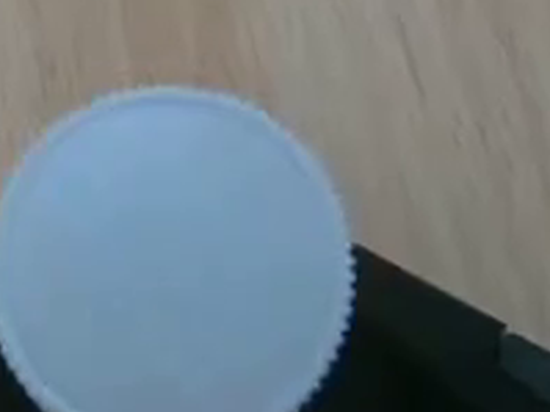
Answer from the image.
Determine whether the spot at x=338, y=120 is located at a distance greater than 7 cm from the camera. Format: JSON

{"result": true}

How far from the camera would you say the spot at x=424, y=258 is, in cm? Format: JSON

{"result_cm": 12.1}

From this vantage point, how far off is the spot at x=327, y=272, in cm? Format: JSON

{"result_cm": 6.5}

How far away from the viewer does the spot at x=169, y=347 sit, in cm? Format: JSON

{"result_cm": 6.2}

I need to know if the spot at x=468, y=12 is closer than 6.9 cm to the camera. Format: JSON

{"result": false}

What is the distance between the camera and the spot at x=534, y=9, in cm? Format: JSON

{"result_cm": 12.6}

